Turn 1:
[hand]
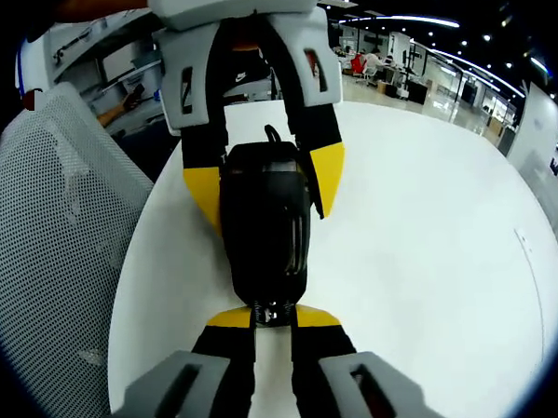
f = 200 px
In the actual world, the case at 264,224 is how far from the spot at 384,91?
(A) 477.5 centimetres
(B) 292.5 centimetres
A
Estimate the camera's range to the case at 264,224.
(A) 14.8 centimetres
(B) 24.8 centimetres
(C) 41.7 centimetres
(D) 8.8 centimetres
D
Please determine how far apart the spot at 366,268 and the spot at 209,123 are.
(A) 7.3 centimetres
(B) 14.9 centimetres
B
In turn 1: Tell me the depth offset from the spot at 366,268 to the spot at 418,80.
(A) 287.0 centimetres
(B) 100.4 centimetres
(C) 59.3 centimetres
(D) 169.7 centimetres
A
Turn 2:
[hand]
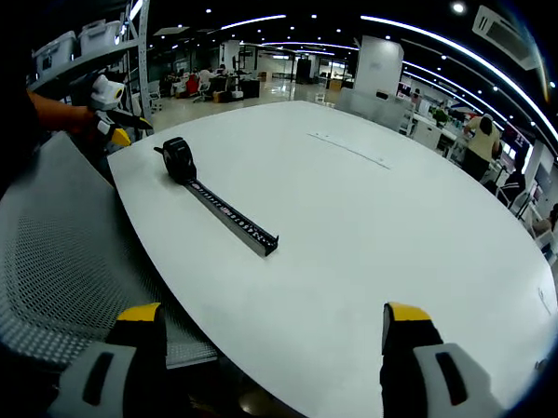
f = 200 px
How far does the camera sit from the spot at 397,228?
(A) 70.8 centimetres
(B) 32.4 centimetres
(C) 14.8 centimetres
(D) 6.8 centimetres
B
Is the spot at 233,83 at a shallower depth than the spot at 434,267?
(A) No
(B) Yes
A
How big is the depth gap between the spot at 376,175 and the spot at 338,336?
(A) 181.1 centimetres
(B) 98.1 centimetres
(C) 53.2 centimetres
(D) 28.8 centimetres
D
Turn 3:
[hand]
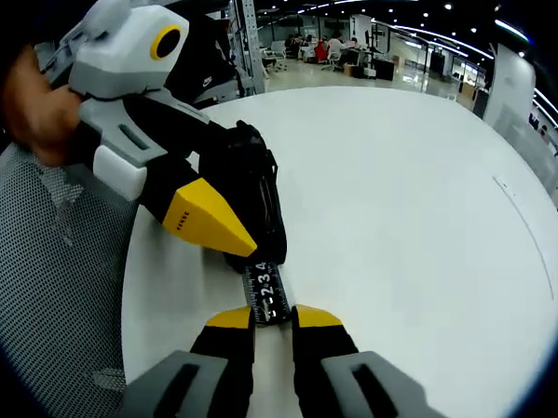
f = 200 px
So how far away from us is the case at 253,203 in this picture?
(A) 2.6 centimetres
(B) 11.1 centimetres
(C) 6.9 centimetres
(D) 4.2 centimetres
B
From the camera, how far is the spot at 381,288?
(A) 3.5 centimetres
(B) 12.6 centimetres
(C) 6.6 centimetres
B
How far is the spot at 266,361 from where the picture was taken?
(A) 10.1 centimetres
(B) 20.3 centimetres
A
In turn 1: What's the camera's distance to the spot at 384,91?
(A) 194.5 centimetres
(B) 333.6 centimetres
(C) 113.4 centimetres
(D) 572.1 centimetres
B
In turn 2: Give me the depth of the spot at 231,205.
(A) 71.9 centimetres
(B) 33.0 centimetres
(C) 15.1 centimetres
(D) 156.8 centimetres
B
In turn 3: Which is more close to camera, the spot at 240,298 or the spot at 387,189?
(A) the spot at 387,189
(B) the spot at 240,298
B
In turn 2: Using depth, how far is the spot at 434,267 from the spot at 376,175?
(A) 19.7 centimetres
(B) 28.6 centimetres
B
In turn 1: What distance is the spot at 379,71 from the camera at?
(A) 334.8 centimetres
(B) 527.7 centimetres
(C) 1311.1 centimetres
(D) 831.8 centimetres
A
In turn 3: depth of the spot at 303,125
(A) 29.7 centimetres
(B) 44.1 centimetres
A
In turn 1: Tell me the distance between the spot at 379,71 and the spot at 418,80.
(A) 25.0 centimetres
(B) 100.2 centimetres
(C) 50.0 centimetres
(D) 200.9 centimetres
B
